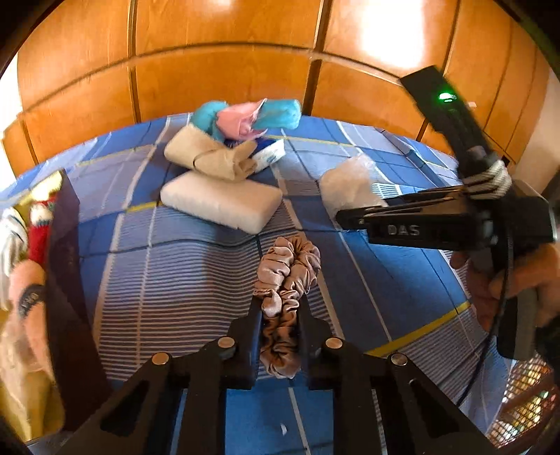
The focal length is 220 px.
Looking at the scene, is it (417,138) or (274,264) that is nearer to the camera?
(274,264)

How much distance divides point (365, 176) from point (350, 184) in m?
0.020

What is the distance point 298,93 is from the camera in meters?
0.380

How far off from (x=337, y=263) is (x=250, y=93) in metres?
0.393

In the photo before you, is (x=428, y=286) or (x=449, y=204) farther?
(x=428, y=286)

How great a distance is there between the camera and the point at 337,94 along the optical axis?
389mm

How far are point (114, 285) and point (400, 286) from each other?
228 millimetres

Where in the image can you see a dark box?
[67,280]

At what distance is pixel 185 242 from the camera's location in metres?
0.157

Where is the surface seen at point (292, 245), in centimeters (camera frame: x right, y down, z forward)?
(0.9, 0.1, 13.3)

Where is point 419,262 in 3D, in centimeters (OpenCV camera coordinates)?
(14.0, 1.8, 17.9)

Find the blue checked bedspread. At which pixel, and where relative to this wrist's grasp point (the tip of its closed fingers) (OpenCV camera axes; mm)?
[158,280], offset (-85, -9, 4)

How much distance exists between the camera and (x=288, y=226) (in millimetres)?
181

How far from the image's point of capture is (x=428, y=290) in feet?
0.518

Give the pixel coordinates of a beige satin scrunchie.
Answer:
(287, 277)

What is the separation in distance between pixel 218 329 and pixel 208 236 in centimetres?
7.5

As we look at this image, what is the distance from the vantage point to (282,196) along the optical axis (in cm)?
20.6

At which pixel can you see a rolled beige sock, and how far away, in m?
(210, 158), 0.165 m

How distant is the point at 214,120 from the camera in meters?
0.218

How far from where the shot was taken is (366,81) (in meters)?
0.362

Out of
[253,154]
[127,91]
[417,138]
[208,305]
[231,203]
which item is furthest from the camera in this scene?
[417,138]
